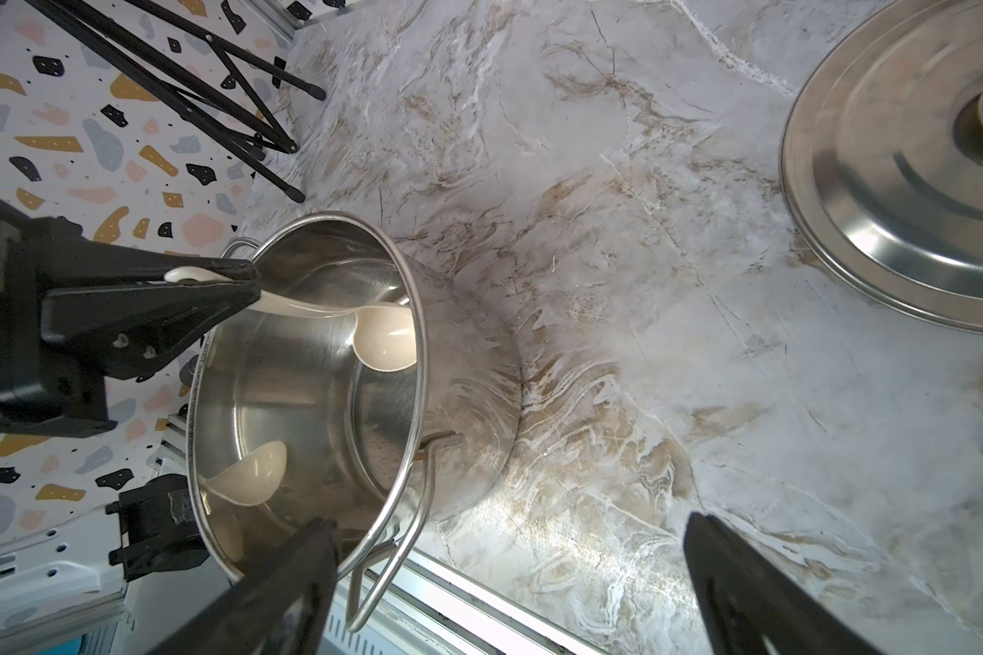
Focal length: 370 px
What about the flat steel lid located at 919,186, within 26cm of the jaw tips?
a: Yes
b: No
b: No
